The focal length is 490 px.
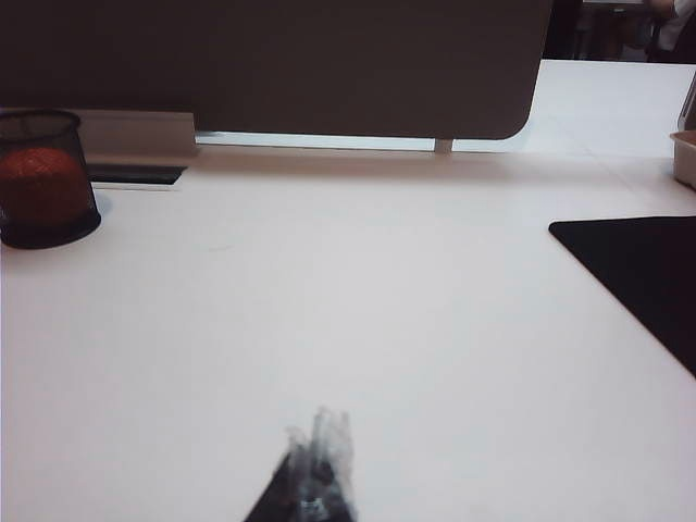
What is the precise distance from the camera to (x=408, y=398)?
0.30m

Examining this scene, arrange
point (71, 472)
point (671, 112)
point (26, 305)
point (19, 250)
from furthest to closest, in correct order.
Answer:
point (671, 112) > point (19, 250) > point (26, 305) > point (71, 472)

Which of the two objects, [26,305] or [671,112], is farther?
[671,112]

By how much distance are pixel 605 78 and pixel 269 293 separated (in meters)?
1.05

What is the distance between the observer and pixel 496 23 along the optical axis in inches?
22.37

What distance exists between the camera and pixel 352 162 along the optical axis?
635mm

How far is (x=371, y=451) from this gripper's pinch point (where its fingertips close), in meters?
0.18

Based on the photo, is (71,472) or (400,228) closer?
(71,472)

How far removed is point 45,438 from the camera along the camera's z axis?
26.5 centimetres

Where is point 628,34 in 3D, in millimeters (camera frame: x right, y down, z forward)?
(1870, -1539, 3387)

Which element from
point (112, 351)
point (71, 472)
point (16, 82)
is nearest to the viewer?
point (71, 472)

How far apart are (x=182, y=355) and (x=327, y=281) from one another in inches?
5.00

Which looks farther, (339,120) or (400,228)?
(339,120)

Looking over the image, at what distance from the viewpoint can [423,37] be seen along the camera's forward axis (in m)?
0.58

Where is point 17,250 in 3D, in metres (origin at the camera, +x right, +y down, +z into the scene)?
(-0.291, -0.008, 0.430)

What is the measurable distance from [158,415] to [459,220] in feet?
1.10

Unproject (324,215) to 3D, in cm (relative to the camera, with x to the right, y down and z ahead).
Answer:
(-3.0, -4.4, 50.1)

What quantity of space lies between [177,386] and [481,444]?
0.18 meters

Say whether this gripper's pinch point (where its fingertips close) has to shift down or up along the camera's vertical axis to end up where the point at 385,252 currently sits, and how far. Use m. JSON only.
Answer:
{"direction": "up", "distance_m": 0.043}

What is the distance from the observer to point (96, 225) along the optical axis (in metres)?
0.47

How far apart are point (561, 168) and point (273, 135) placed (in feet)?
1.29

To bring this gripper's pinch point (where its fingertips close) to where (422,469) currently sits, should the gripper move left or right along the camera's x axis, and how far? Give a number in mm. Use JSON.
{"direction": "right", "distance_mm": 44}

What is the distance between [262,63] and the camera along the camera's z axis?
0.60 meters

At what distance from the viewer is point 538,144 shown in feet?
2.34

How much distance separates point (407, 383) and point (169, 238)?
26.8 centimetres

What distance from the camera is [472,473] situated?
25.4 cm

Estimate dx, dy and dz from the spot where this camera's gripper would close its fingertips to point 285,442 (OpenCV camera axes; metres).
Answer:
(-0.028, 0.061, 0.172)
